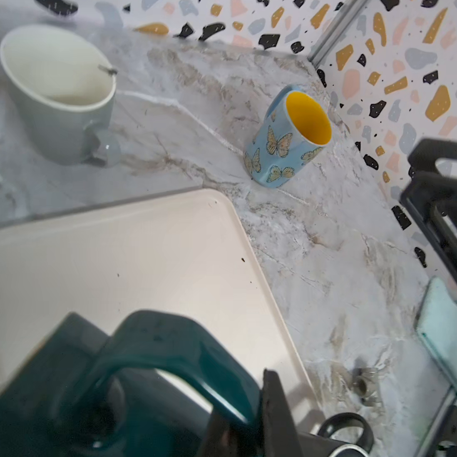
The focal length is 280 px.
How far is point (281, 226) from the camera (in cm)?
43.8
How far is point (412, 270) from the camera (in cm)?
58.4
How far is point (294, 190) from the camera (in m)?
0.485
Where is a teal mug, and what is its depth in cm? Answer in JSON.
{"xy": [294, 135], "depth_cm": 35.9}
